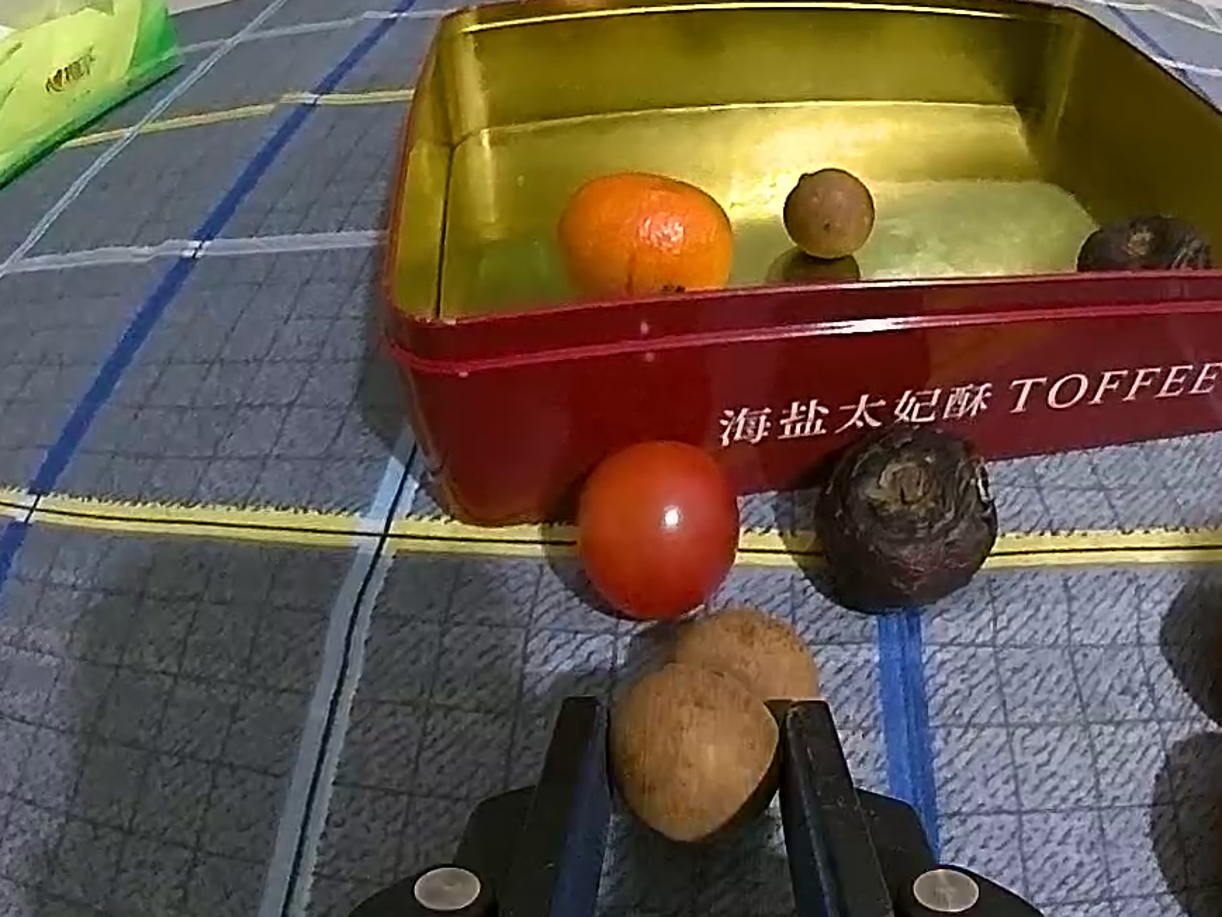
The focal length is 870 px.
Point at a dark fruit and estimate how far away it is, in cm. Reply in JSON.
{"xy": [906, 526], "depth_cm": 15.2}
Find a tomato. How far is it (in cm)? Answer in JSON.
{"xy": [660, 526], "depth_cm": 14.4}
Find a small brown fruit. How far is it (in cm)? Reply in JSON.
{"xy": [828, 210], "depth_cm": 21.8}
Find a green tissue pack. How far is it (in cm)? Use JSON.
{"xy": [48, 90], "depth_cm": 29.4}
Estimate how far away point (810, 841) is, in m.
0.09
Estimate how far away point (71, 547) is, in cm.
16.8
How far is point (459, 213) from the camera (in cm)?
24.6
